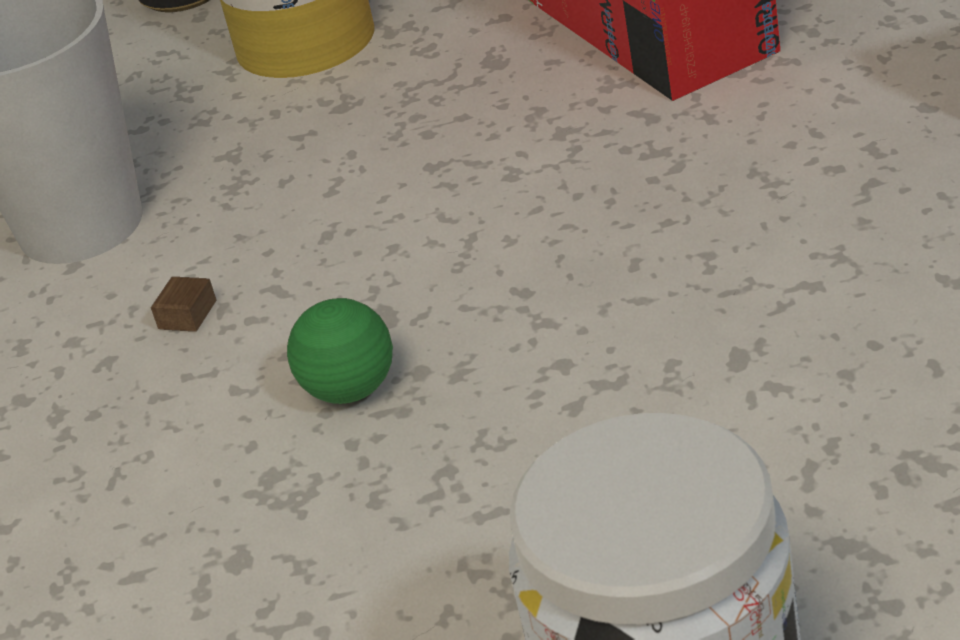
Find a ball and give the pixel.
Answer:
(339,350)

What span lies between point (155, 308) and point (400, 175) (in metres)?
0.143

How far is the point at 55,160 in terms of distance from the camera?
881 mm

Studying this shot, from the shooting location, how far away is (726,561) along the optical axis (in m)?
0.544

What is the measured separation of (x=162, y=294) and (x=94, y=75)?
104 millimetres

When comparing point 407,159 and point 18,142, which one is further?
point 407,159

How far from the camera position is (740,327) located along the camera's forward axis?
797 mm

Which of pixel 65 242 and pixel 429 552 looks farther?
pixel 65 242

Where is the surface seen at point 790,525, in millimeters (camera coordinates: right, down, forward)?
(111, 74, 703)

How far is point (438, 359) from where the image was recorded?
815 millimetres

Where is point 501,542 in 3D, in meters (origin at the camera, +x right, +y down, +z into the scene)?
(0.008, 0.082, 0.722)

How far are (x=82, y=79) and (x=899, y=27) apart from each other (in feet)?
1.287

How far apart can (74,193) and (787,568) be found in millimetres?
445

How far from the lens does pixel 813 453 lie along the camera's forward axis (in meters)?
0.731

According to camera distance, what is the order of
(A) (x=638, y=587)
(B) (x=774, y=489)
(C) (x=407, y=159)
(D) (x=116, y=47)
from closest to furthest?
(A) (x=638, y=587)
(B) (x=774, y=489)
(C) (x=407, y=159)
(D) (x=116, y=47)

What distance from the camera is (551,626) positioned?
56.1 cm

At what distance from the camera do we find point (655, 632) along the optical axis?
1.802ft

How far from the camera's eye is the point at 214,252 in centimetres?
90.7
